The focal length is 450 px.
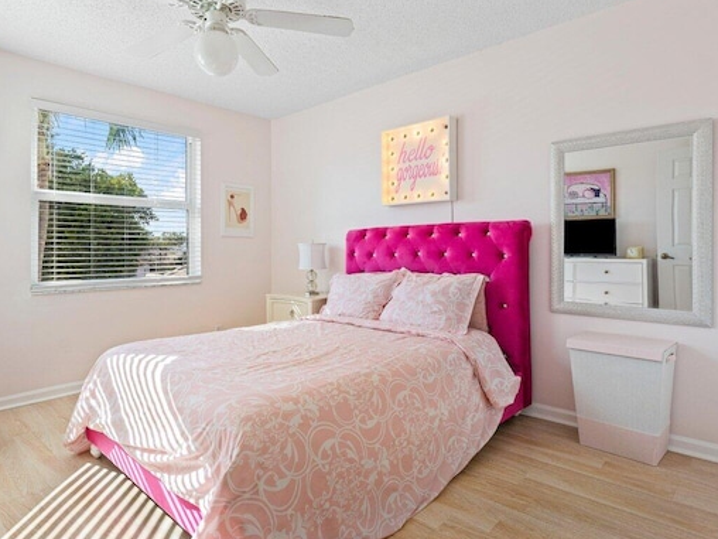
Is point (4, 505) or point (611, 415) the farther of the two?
point (611, 415)

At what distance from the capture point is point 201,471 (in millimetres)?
1538

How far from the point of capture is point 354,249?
12.7 feet

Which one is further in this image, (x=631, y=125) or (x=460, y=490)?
(x=631, y=125)

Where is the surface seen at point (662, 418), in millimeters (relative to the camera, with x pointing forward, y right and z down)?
(2461, 1558, 768)

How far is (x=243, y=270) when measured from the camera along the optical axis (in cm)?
456

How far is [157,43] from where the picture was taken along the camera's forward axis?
91.1 inches

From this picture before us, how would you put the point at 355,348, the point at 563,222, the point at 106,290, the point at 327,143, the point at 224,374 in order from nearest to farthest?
the point at 224,374
the point at 355,348
the point at 563,222
the point at 106,290
the point at 327,143

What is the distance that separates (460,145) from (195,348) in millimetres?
2349

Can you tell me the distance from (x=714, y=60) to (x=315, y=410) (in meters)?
2.72

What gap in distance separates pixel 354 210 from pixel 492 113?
4.62ft

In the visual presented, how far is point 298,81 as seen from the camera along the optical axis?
3658 mm

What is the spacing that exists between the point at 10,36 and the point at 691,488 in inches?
183

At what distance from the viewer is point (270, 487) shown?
1467 millimetres

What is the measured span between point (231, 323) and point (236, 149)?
5.80 ft

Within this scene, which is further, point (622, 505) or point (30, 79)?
point (30, 79)

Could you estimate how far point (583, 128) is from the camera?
9.43 ft

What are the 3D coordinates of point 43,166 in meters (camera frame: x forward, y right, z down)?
(3.23, -2.41, -0.78)

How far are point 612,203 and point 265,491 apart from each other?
2.52 metres

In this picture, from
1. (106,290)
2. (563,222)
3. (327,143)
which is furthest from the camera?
(327,143)

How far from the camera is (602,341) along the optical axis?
8.57ft

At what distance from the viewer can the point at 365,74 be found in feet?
11.7

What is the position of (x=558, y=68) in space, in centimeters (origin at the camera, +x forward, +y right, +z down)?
(294, 126, -128)
